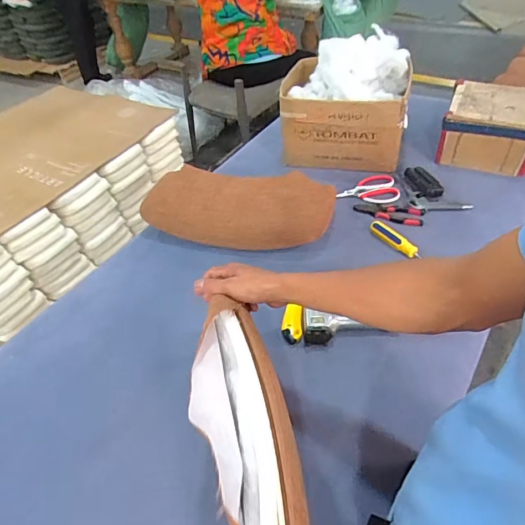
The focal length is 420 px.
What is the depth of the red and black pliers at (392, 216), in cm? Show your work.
Edges: (353, 209), (422, 218)
True span across the view ≈ 15.7 cm
Apparent span = √((422 − 353)² + (218 − 209)²) = 70 px
Depth = focal length × true span / apparent span = 420 × 15.7 / 70 = 94.2 cm
